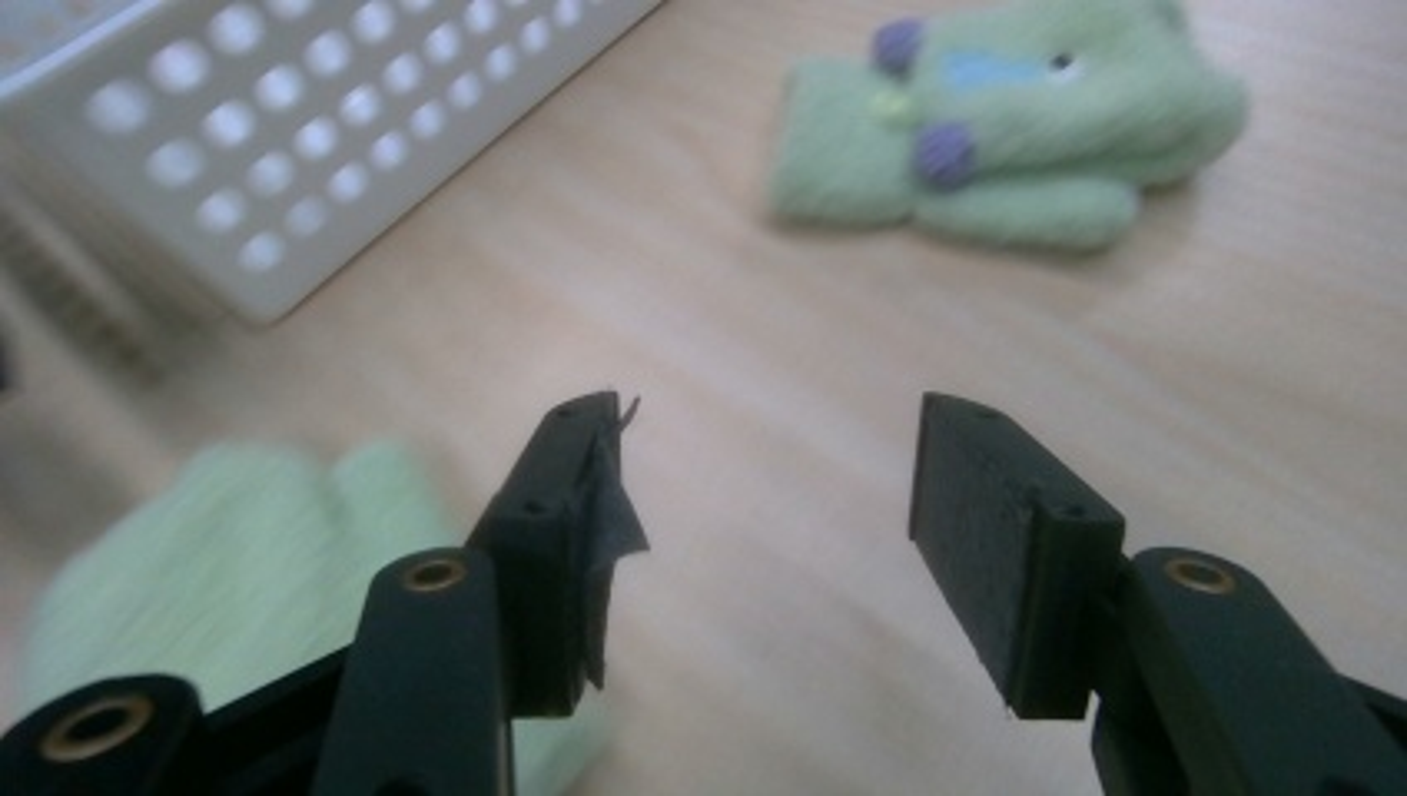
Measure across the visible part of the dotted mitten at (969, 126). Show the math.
True span ≈ 11.1 cm
Edges: (781, 126), (1242, 126)
Apparent span = 1242 − 781 = 461 px
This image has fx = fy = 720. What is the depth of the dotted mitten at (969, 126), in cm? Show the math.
Depth = focal length × true span / apparent span = 720 × 11.1 / 461 = 17.3 cm
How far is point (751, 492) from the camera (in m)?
0.161
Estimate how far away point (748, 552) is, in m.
0.154
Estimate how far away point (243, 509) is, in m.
0.159
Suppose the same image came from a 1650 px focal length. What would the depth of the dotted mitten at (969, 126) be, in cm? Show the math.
Depth = focal length × true span / apparent span = 1650 × 11.1 / 461 = 39.7 cm
